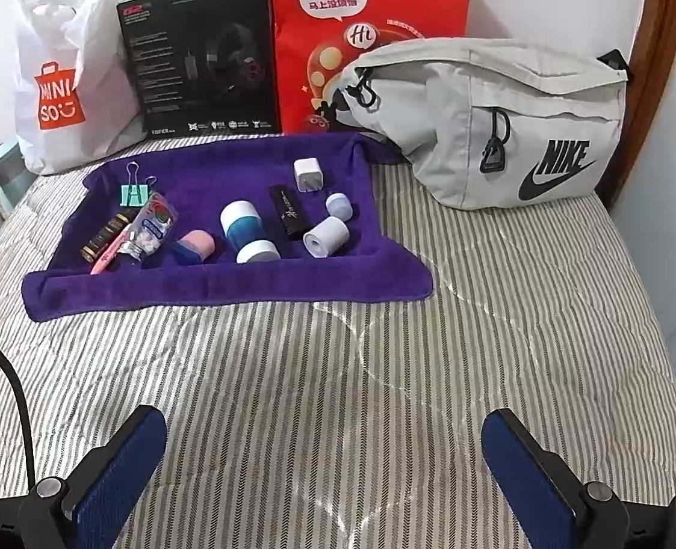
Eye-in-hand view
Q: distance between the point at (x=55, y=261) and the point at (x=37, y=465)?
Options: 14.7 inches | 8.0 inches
8.0 inches
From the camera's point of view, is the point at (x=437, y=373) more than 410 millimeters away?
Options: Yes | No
No
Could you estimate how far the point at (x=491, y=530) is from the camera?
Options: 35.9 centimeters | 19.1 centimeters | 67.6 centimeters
19.1 centimeters
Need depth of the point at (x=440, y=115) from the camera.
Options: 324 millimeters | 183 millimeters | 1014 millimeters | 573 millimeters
324 millimeters
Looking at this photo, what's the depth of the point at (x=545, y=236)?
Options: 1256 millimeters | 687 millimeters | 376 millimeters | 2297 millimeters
376 millimeters
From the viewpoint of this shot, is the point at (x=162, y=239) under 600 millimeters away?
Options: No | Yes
Yes
